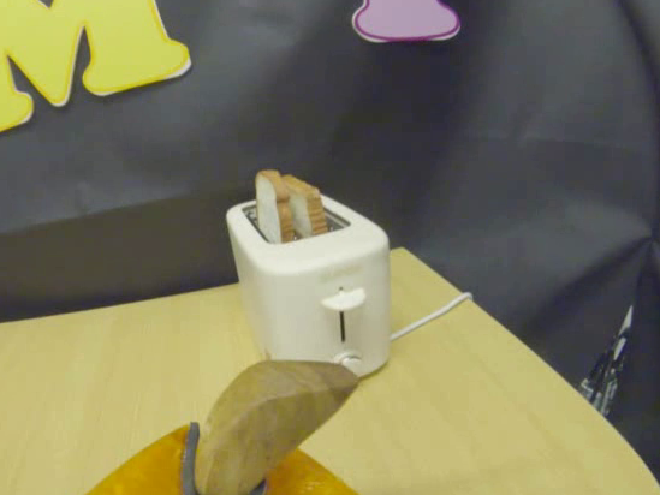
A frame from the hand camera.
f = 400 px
The camera is separated from the point at (36,386) by 35.7 cm.
The depth of the point at (31,166) is 44.0 cm.
A straight line from the point at (334,39) to the point at (31,166) would be 46.7 cm long.
The point at (308,114) has a depth from the camera of 49.4 cm.
The range from the camera to the point at (61,121) is 43.0 cm.
The estimated depth of the point at (334,39) from the camera is 44.9 cm.
The estimated distance from the point at (36,386) to the point at (61,121) is 41.1 cm.
Between the point at (229,96) and the point at (469,129), the nearer to the camera turns out to be the point at (229,96).
